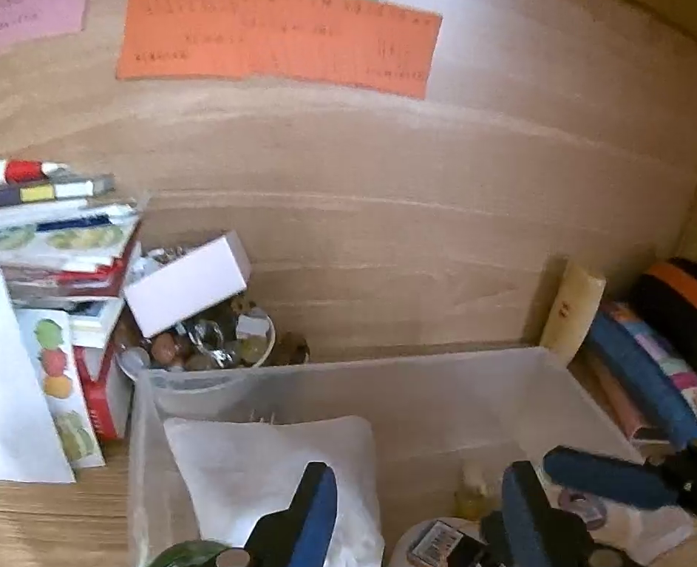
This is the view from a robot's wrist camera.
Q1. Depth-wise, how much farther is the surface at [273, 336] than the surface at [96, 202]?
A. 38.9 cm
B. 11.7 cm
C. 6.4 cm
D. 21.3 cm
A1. C

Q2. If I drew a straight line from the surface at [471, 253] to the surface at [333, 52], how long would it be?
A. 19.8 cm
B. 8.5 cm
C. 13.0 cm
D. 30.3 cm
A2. A

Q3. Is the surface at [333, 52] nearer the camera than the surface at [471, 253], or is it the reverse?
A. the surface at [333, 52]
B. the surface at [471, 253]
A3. A

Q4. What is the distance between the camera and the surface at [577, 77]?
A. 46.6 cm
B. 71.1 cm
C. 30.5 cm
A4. C

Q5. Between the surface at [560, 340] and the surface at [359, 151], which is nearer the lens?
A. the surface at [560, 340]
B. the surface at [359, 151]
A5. B

